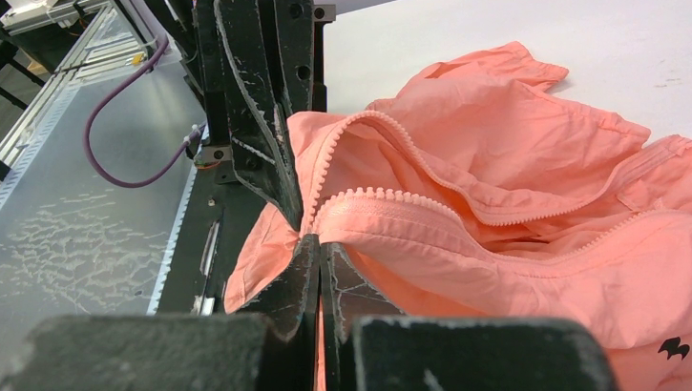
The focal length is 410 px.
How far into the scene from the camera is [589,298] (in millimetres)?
206

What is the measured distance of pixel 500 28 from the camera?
0.602 metres

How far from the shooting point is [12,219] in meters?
0.589

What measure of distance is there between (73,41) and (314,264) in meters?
1.424

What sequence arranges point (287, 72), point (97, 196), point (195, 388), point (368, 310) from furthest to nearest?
point (97, 196) → point (287, 72) → point (368, 310) → point (195, 388)

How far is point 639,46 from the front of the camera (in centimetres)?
51.3

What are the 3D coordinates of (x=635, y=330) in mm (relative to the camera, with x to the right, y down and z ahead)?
(138, 65, 203)

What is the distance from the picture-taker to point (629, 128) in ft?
1.246

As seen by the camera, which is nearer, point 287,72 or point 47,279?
point 287,72

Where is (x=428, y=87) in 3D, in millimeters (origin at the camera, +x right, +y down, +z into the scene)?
(72, -96, 370)

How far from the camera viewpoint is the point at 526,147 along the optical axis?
0.363m

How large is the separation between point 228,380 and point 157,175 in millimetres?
587

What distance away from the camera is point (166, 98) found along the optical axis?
703mm

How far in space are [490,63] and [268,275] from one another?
1.259ft

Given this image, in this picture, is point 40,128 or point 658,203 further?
point 40,128

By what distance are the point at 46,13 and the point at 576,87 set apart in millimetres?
1334

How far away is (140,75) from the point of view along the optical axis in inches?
30.52

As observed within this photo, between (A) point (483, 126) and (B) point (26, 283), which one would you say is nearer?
(A) point (483, 126)

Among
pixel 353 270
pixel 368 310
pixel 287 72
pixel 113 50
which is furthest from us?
pixel 113 50

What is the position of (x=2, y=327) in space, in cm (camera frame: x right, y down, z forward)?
(-40.7, 15.7, 46.5)

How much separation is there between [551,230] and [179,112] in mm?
571

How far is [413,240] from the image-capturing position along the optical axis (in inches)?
5.91

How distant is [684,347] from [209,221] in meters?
0.439
